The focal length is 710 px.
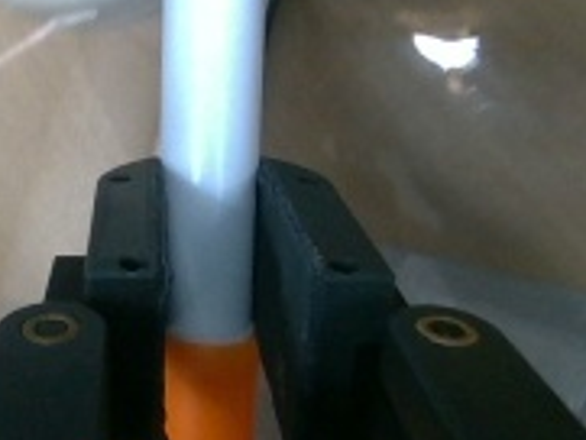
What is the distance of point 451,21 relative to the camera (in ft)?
0.500

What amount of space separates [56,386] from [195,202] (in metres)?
0.040

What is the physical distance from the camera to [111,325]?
0.249 ft

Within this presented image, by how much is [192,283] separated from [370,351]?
2.7 cm

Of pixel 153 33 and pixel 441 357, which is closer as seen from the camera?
pixel 441 357

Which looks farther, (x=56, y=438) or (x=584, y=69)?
(x=584, y=69)

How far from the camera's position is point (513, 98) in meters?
0.152

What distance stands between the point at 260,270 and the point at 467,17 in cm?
8.2

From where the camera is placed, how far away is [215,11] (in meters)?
0.096

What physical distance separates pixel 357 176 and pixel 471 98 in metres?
0.027

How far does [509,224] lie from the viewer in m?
0.152

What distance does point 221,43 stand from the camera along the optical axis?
9.6 centimetres

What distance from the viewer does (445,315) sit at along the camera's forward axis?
0.263 ft

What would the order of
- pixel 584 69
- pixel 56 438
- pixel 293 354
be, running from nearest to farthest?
pixel 56 438 < pixel 293 354 < pixel 584 69

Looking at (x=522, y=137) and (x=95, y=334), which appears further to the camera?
(x=522, y=137)

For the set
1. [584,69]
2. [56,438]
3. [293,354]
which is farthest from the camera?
[584,69]

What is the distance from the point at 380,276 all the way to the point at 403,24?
0.088 metres

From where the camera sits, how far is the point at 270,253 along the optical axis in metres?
0.094

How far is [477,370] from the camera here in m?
0.072

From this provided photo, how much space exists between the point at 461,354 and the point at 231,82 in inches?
1.82

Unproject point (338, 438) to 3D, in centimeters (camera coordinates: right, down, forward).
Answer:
(0.5, 2.4, 8.3)

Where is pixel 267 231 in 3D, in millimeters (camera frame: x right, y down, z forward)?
(-4, 1, 96)

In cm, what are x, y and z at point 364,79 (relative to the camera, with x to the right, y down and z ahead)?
(1.4, -3.0, 15.4)
